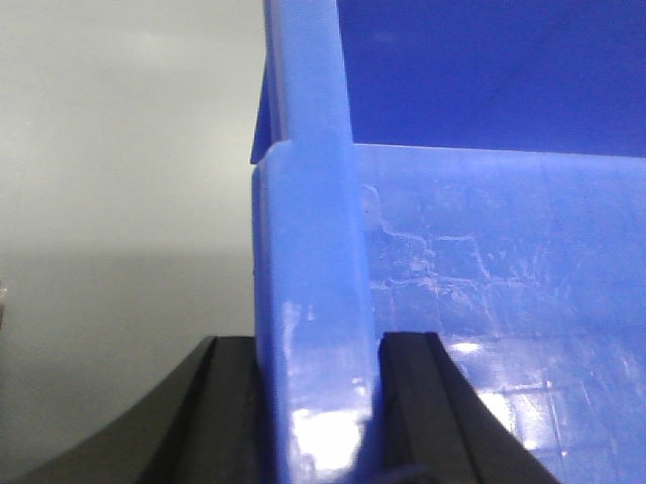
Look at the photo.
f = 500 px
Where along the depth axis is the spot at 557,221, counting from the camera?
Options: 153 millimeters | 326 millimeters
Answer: 326 millimeters
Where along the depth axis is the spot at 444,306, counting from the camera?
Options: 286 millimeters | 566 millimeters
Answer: 286 millimeters
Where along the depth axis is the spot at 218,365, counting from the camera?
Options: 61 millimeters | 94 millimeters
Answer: 94 millimeters
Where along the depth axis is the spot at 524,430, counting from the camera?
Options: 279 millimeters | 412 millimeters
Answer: 279 millimeters
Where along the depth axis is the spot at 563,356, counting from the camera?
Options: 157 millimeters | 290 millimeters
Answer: 290 millimeters
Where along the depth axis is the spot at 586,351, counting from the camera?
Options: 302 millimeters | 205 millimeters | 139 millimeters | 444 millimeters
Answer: 302 millimeters
